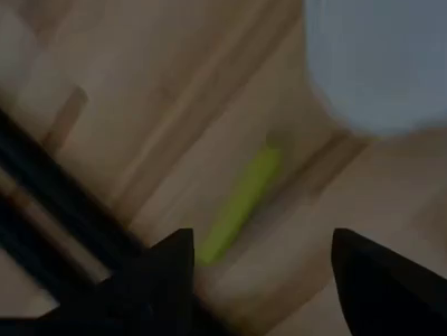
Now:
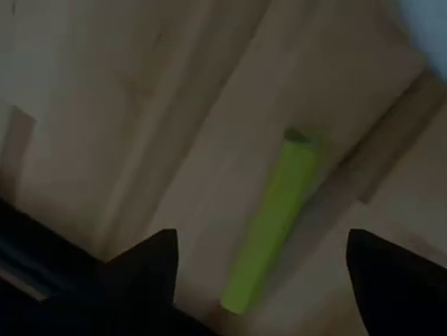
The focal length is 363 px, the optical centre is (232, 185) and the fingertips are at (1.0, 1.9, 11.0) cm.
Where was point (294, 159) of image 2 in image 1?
[266, 157]
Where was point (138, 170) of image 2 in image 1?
[155, 149]
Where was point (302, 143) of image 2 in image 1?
[273, 148]
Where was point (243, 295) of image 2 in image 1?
[213, 250]
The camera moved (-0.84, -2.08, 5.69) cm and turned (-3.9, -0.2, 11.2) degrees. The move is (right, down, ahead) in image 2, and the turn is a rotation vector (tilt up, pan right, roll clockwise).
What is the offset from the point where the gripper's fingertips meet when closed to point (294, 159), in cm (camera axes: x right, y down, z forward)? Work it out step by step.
Match in image 1: (266, 157)
Lens distortion: small
Without the rotation = (266, 157) rotated by (3.9, 0.2, -11.2) degrees = (259, 126)
Disparity in x = 259 − 294 = -35 px
Pixels from centre = 259 − 232 = 27 px
Depth = (focal length × move right − pixels from centre × move ahead) ÷ disparity = (363 × (-0.84) − 27 × 5.69) ÷ (-35) = (-304.92 − 153.63) ÷ (-35) = -458.55 ÷ (-35) = 13.1 cm
Right of the camera = (x − centre x) × depth ÷ focal length = (294 − 232) × 13.1 ÷ 363 = 2.2 cm
Down from the camera = (y − centre y) × depth ÷ focal length = (159 − 185) × 13.1 ÷ 363 = -0.9 cm
Offset = (right, down, depth) − fingertips = (2.2, -0.9, 13.1) − (1.0, 1.9, 11.0) = (1.2, -2.8, 2.1) cm
Between the fingers? no
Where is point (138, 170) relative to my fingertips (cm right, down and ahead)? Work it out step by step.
Match in image 1: (155, 149)
Lens distortion: small
Without the rotation = (155, 149) rotated by (3.9, 0.2, -11.2) degrees = (148, 140)
Disparity in y = 140 − 170 = -30 px
Pixels from centre = 140 − 185 = -45 px
Depth = (focal length × move down − pixels from centre × move ahead) ÷ disparity = (363 × (-2.08) − (-45) × 5.69) ÷ (-30) = (-755.04 − (-256.05)) ÷ (-30) = -498.99 ÷ (-30) = 16.6 cm
Right of the camera = (x − centre x) × depth ÷ focal length = (138 − 232) × 16.6 ÷ 363 = -4.3 cm
Down from the camera = (y − centre y) × depth ÷ focal length = (170 − 185) × 16.6 ÷ 363 = -0.7 cm
Offset = (right, down, depth) − fingertips = (-4.3, -0.7, 16.6) − (1.0, 1.9, 11.0) = (-5.3, -2.6, 5.6) cm
Between the fingers? no
